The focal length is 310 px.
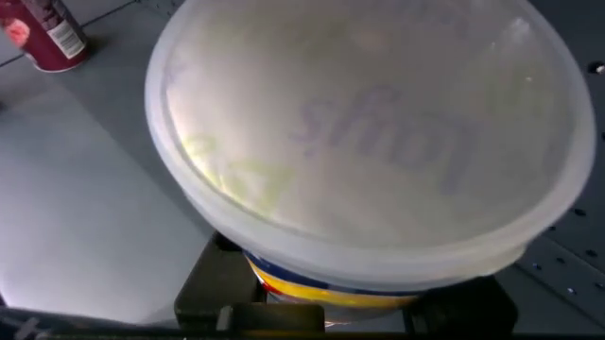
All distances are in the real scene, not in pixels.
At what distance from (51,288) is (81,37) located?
10.36 inches

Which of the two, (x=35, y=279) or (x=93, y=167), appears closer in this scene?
(x=35, y=279)

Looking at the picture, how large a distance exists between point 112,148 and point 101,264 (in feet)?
0.386

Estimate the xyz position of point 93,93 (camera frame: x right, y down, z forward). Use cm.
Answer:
(-23.1, -8.7, 34.7)

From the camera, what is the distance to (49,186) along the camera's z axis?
0.282 metres

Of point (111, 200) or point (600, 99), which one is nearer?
point (600, 99)

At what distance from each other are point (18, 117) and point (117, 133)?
0.363ft

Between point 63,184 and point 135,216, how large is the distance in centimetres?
8.0

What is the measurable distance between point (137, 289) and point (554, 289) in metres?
0.315

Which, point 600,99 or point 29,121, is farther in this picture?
point 29,121

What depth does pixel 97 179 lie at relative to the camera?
0.287 metres

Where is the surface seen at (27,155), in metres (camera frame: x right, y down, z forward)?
(-0.263, -0.014, 0.300)

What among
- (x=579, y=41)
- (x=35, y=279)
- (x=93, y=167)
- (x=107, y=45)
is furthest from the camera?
(x=107, y=45)

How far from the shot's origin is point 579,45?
0.134 meters

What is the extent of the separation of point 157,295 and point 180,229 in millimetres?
53

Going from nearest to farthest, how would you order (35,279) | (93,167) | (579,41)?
(579,41)
(35,279)
(93,167)

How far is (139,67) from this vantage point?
14.59 inches

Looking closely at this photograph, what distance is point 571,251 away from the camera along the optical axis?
0.202 metres

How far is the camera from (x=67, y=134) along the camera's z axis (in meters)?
0.315

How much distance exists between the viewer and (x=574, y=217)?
0.185 m

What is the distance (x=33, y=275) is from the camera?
0.788 feet

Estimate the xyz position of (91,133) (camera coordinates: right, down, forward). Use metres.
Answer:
(-0.213, -0.037, 0.316)

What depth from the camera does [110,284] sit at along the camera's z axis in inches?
9.35
